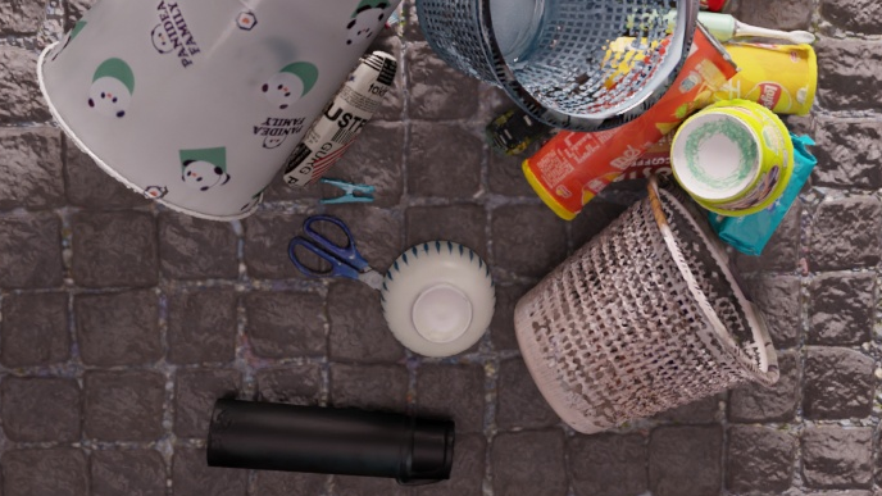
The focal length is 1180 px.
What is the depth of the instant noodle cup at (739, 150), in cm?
106.7
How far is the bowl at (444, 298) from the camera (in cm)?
117.2
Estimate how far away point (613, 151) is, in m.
1.054
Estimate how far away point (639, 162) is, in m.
1.141
